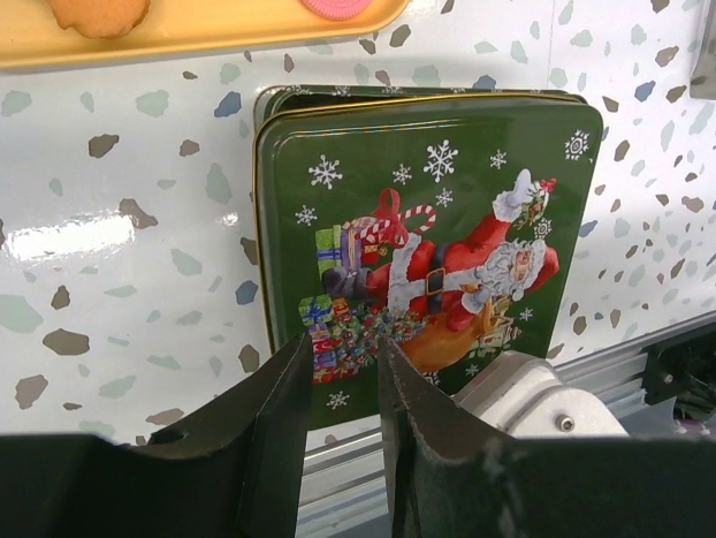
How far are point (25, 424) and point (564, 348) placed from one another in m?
0.385

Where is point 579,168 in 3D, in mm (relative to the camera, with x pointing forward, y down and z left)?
(229, -52, -115)

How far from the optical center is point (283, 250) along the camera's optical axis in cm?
19.1

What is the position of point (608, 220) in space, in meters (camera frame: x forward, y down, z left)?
(0.343, -0.038, -0.195)

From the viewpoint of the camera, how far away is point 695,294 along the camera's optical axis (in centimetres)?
41.8

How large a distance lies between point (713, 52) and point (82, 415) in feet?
1.545

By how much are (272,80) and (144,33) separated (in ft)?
0.194

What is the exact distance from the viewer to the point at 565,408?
14.0cm

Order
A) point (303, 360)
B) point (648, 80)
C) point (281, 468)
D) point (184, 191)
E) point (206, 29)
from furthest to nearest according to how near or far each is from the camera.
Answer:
point (648, 80)
point (184, 191)
point (206, 29)
point (303, 360)
point (281, 468)

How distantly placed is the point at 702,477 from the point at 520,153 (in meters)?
0.202

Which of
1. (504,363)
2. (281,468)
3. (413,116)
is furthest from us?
(413,116)

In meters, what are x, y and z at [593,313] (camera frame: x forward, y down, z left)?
(0.377, 0.039, -0.202)

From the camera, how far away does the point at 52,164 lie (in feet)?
0.686

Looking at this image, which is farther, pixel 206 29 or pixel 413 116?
pixel 206 29

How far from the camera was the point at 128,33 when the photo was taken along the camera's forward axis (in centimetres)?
19.7

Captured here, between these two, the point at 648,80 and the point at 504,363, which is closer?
the point at 504,363

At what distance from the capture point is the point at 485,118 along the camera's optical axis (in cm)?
19.8

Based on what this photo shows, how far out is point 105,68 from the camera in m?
0.203

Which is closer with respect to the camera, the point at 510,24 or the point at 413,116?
the point at 413,116

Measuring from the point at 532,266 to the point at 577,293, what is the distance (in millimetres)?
143

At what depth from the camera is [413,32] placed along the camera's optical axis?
24.2 centimetres

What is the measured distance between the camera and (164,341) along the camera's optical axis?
259 mm

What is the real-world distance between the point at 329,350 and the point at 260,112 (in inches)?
4.86
